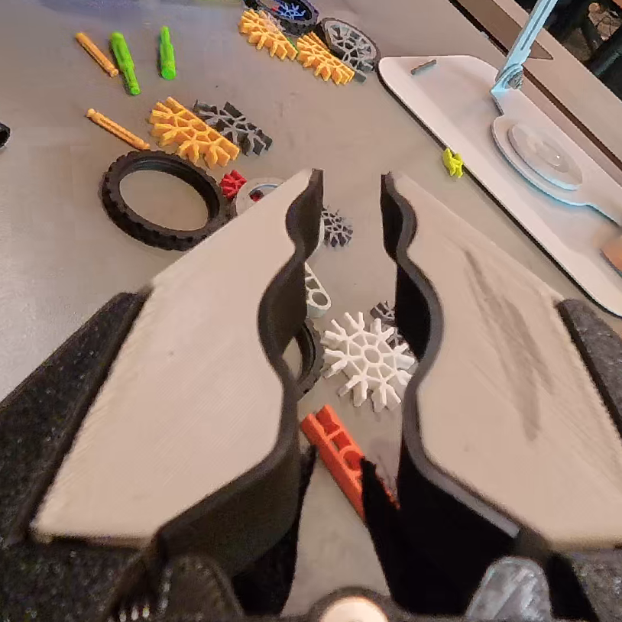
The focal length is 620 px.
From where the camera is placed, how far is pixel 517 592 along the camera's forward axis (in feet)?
0.196

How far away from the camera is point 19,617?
2.45 inches

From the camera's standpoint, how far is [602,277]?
0.348 meters

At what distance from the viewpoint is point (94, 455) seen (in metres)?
0.076

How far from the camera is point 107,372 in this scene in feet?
0.280

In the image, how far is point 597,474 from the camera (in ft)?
0.228

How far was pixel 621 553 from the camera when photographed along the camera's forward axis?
2.48 inches
